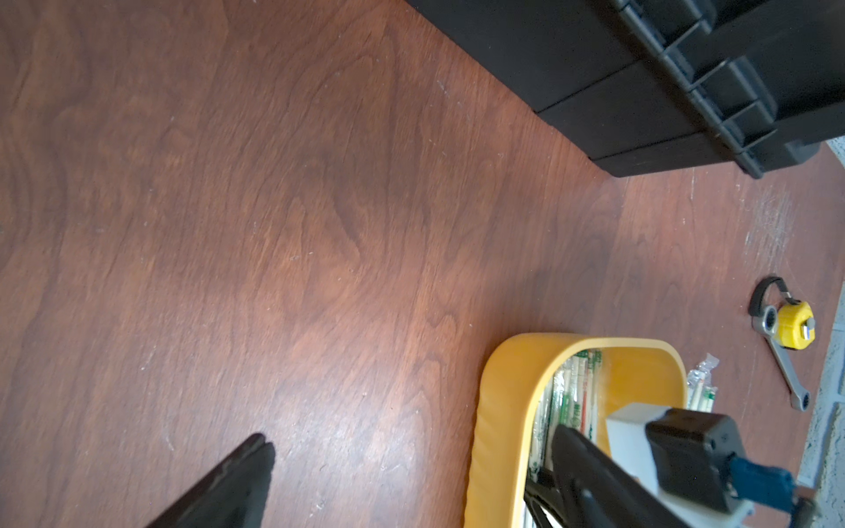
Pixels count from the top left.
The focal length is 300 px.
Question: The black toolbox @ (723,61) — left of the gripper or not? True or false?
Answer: false

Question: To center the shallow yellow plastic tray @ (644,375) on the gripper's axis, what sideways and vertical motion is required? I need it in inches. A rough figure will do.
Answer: right 8 inches / down 4 inches

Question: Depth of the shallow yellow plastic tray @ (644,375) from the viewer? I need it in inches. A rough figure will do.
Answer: 10 inches

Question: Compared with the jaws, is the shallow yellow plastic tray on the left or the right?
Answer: right

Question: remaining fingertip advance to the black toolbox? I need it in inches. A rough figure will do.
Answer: 4 inches

